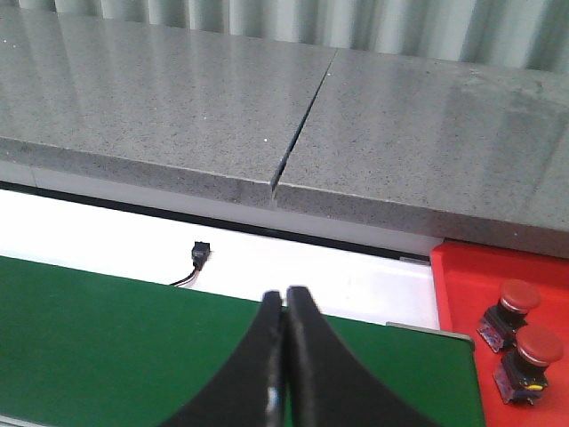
Between the spot at x=74, y=16 and the spot at x=151, y=373, how far is it (inches)?
41.7 in
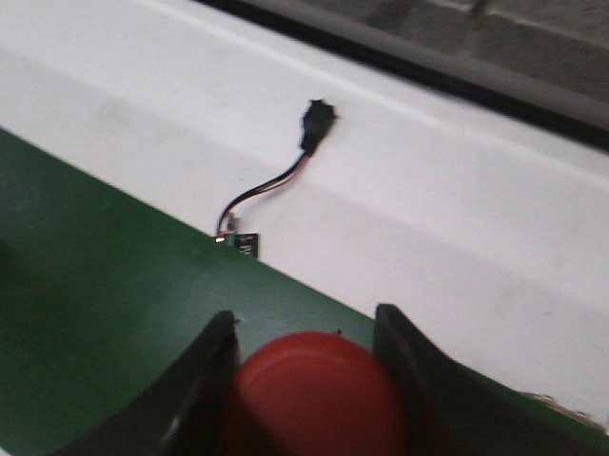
Between the spot at x=213, y=212 and the spot at x=41, y=204, how far is it (inches)?
4.3 in
